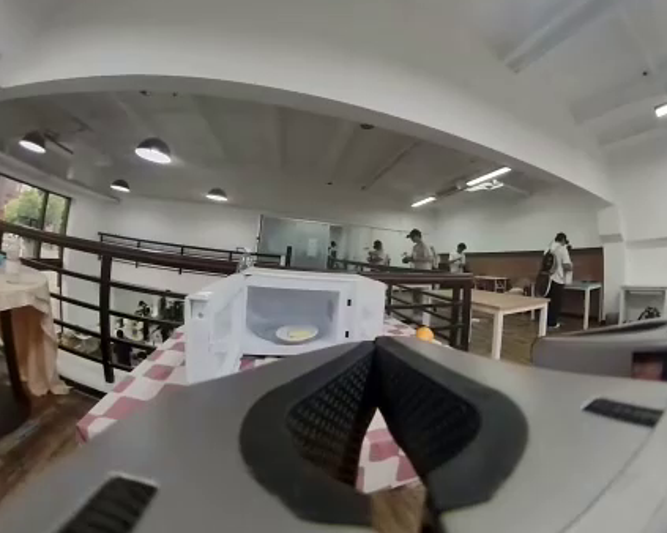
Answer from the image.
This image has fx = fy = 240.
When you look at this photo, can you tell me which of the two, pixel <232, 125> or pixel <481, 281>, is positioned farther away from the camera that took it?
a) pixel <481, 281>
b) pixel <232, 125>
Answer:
a
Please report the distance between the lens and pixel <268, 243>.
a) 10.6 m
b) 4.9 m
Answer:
b
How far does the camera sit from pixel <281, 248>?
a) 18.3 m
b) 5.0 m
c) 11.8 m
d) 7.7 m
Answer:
b
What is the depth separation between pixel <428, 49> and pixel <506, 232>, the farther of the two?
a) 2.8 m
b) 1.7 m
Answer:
a
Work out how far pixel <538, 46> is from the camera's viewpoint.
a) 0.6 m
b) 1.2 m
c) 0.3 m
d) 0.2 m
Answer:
b
